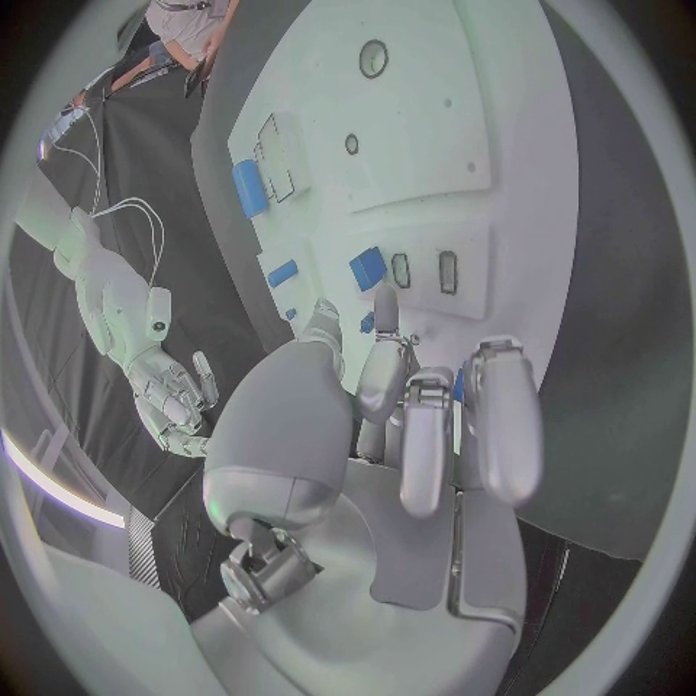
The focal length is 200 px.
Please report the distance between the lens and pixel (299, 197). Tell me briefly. The depth of pixel (299, 197) is 185 mm.
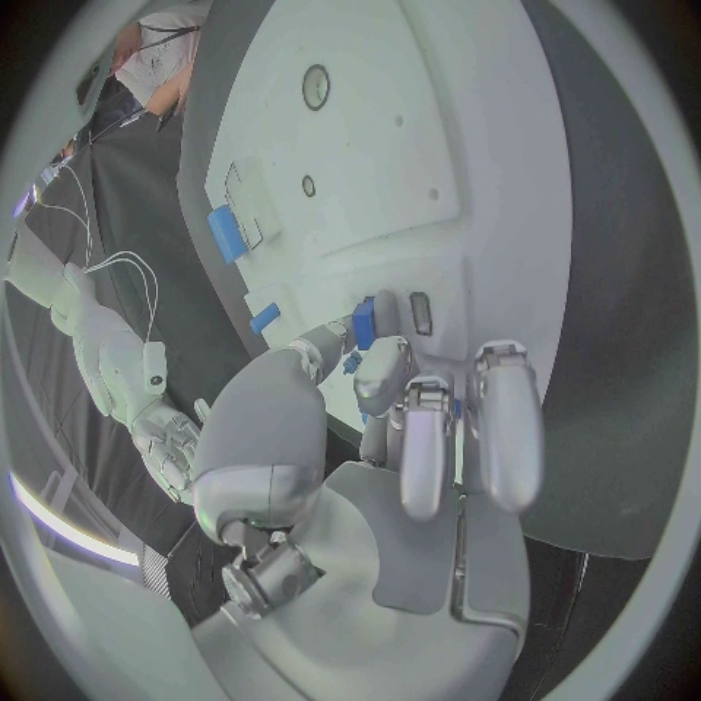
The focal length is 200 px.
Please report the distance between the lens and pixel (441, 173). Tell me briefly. The depth of pixel (441, 173) is 66 mm.
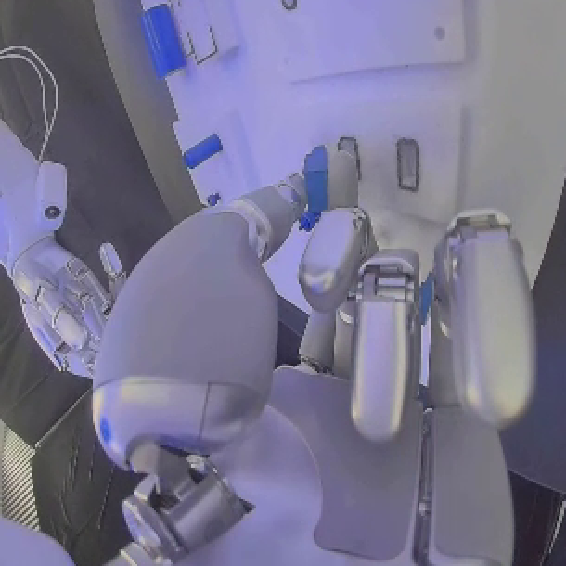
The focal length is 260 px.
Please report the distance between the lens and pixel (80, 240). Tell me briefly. The depth of pixel (80, 240) is 904 mm.
